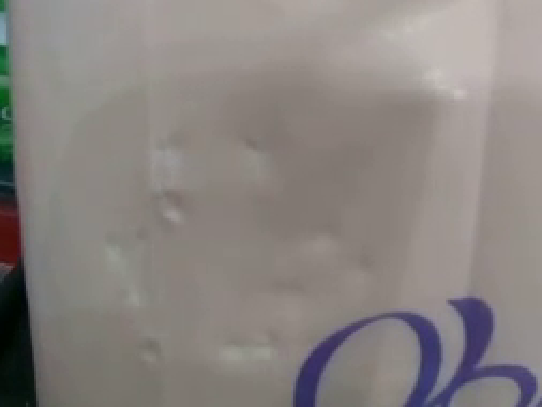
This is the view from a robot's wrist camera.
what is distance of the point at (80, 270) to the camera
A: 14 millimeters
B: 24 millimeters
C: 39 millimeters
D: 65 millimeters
D
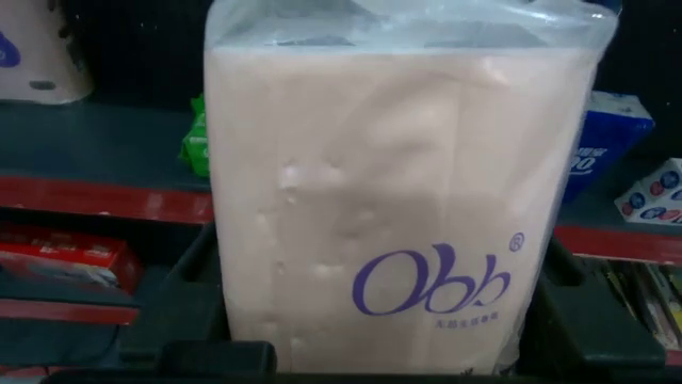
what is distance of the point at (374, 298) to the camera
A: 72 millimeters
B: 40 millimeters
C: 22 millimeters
A
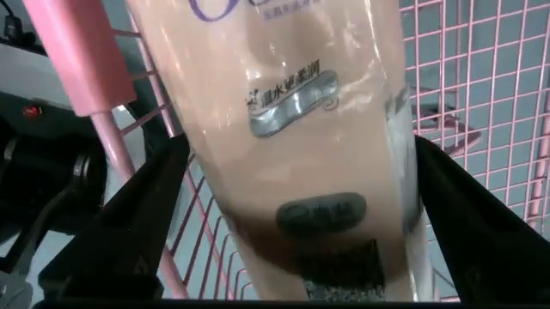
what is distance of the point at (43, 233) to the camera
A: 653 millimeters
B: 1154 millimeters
A
